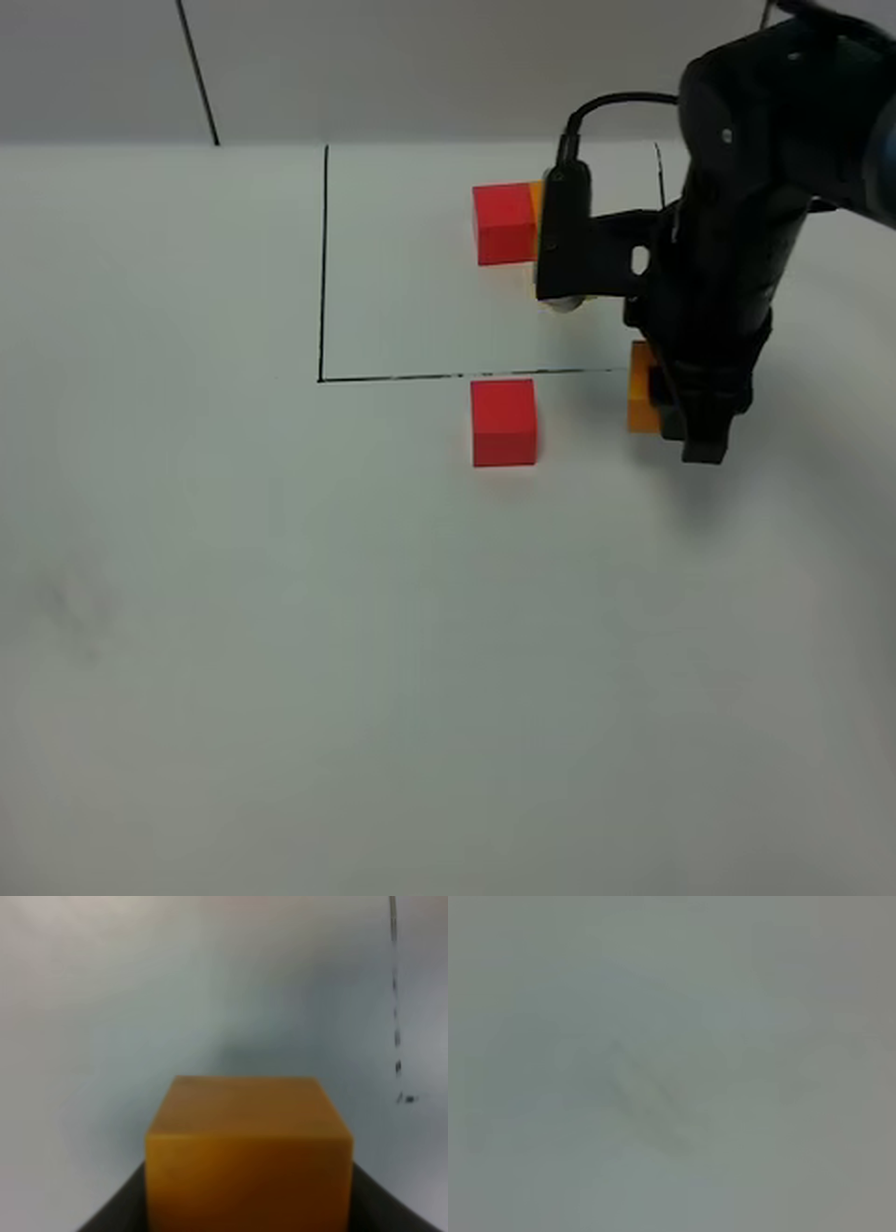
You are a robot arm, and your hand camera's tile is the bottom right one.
Query: The spot at pixel [544, 931] — depth?
A: 149 millimetres B: 267 millimetres C: 852 millimetres D: 477 millimetres
Result: D
Query: Let me know the depth of the spot at pixel [776, 1048].
A: 441 millimetres B: 268 millimetres C: 162 millimetres
Result: A
Query: Tell me the distance between the camera and the spot at pixel [742, 1099].
A: 234 millimetres B: 131 millimetres C: 418 millimetres D: 746 millimetres
Result: C
Query: Please tell me the depth of the spot at pixel [636, 949] as seen from the camera.
A: 1029 millimetres B: 220 millimetres C: 476 millimetres
Result: C
